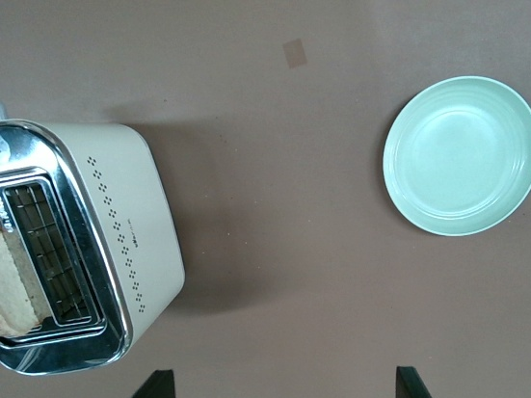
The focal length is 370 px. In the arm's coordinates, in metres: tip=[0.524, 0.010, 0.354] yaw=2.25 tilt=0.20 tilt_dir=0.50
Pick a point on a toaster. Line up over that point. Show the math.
Toaster: at (91, 257)
Spot straight below the gripper: (313, 206)
Gap right in the picture: about -0.202 m
Gap up in the picture: about -0.008 m
Picture right, in the arm's axes = (cos(yaw), sin(yaw)) = (cos(2.25), sin(2.25)) = (-0.628, 0.778)
Picture up, in the arm's axes = (-sin(yaw), cos(yaw)) = (-0.778, -0.628)
Move = gap right * picture right + gap up * picture up = -0.202 * (-0.628, 0.778) + (-0.008) * (-0.778, -0.628) = (0.133, -0.152) m
New position = tip + move = (0.524, 0.010) + (0.133, -0.152) = (0.657, -0.142) m
Distance to move = sqrt(0.133^2 + (-0.152)^2) = 0.202 m
Lined up before the move (within 0.02 m)? 0.202 >= 0.02, so no
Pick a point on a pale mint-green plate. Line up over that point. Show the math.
Pale mint-green plate: at (464, 151)
Spot straight below the gripper: (313, 206)
Gap right in the picture: about 0.199 m
Gap up in the picture: about 0.071 m
Picture right, in the arm's axes = (cos(yaw), sin(yaw)) = (cos(2.25), sin(2.25)) = (-0.628, 0.778)
Picture up, in the arm's axes = (-sin(yaw), cos(yaw)) = (-0.778, -0.628)
Move = gap right * picture right + gap up * picture up = 0.199 * (-0.628, 0.778) + 0.071 * (-0.778, -0.628) = (-0.180, 0.110) m
New position = tip + move = (0.524, 0.010) + (-0.180, 0.110) = (0.344, 0.120) m
Distance to move = sqrt((-0.180)^2 + 0.110^2) = 0.211 m
Lined up before the move (within 0.02 m)? 0.211 >= 0.02, so no
